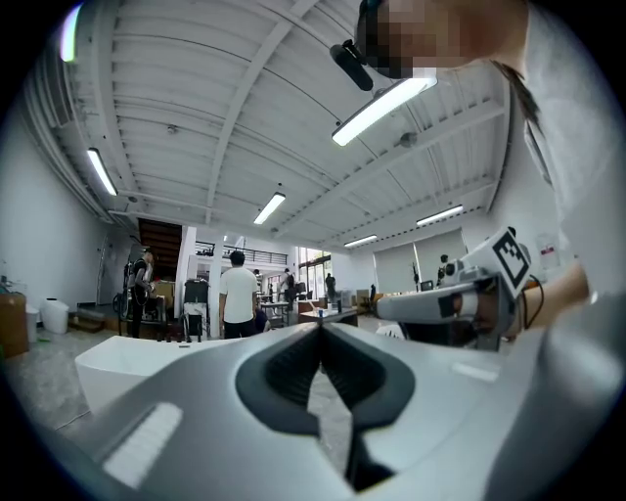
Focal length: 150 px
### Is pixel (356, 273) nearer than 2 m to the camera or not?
No

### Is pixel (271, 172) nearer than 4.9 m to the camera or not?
Yes

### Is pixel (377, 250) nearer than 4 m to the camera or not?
No

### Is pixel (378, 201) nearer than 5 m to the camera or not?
Yes

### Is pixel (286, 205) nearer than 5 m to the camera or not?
Yes

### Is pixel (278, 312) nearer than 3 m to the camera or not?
No

